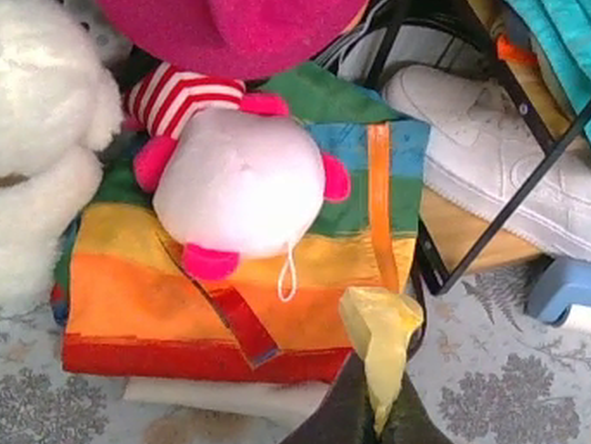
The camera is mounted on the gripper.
Q1. Is the spot at (x=199, y=325) less than 40 in away from where the picture was taken?
A1. Yep.

Q2. camera to the folded rainbow cloth at pixel (x=178, y=260) distance pls
Report lengths in inches.
A2. 19.6

Q3. How far is it from the spot at (x=0, y=44) over to the spot at (x=26, y=95)? Report lengths in inches.
A3. 1.1

